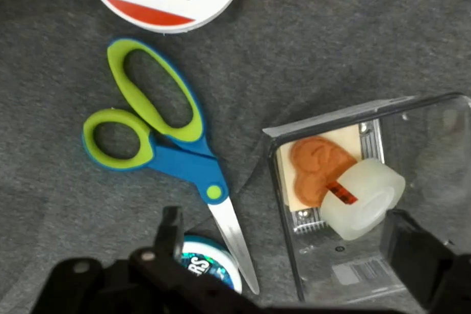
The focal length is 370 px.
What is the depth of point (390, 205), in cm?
24.1
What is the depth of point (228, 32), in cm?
24.2
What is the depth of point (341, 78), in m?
0.253
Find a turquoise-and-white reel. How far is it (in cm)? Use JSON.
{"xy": [211, 263], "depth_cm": 27.0}
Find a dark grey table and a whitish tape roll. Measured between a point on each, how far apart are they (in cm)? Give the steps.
Dark grey table: at (27, 170), depth ≈ 26.6 cm
Whitish tape roll: at (365, 198), depth ≈ 23.0 cm
Difference across the image ≈ 22.6 cm
Depth difference = 26.6 − 23.0 = 3.6 cm
Total distance = √(difference across the image² + depth difference²) = √(22.6² + 3.6²) = 22.9 cm
